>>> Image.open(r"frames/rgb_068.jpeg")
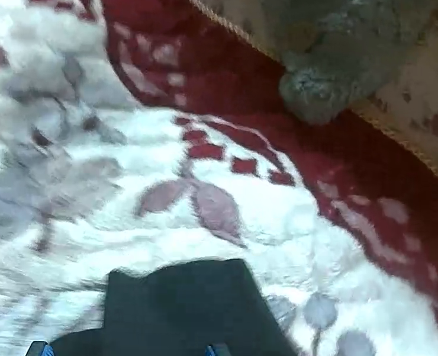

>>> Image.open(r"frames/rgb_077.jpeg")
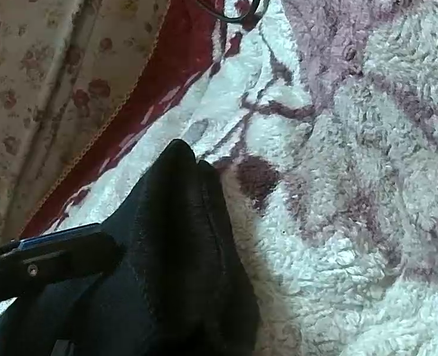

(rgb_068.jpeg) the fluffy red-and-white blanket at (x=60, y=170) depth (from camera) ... 26.4 centimetres.
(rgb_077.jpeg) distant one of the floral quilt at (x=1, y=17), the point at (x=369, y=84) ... The floral quilt at (x=1, y=17).
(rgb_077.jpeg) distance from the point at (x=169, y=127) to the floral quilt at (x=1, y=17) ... 33.0 centimetres.
